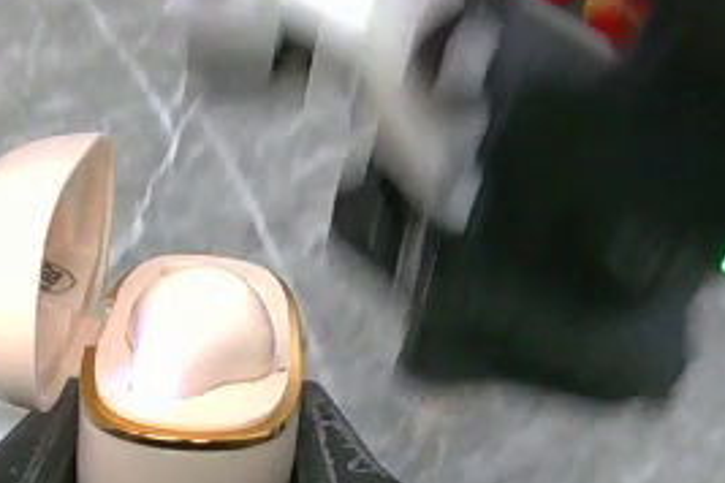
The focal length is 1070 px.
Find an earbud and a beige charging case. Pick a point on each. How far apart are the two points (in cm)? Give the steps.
Earbud: at (202, 335), depth ≈ 10.5 cm
Beige charging case: at (183, 476), depth ≈ 9.8 cm
Difference in the image plane ≈ 1.3 cm
Depth difference = 10.5 − 9.8 = 0.7 cm
Distance = √(difference in the image plane² + depth difference²) = √(1.3² + 0.7²) = 1.5 cm
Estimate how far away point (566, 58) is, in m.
0.227
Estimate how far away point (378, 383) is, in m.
0.458
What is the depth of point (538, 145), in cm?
22.1
